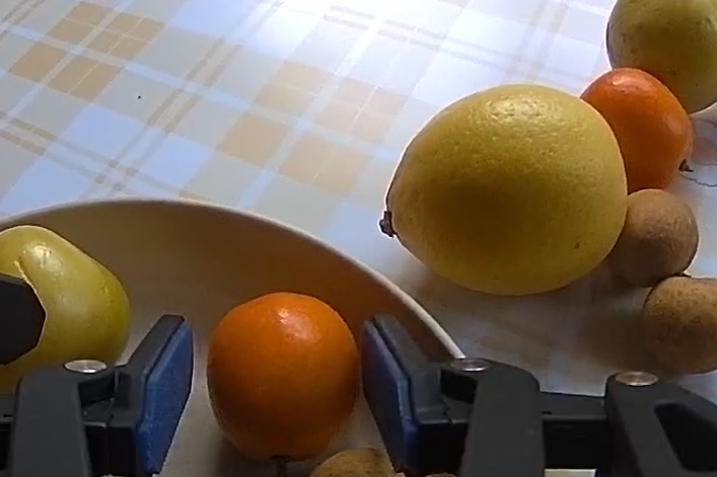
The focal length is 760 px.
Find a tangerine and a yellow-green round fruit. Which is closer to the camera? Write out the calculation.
Tangerine: pixel (285, 362), depth ≈ 13.3 cm
Yellow-green round fruit: pixel (505, 196), depth ≈ 17.1 cm
Depths: 13.3 < 17.1
Closer to the camera: tangerine
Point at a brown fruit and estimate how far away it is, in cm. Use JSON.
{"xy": [657, 243], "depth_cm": 17.9}
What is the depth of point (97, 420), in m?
0.092
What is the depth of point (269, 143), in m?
0.253
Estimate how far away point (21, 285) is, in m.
0.149
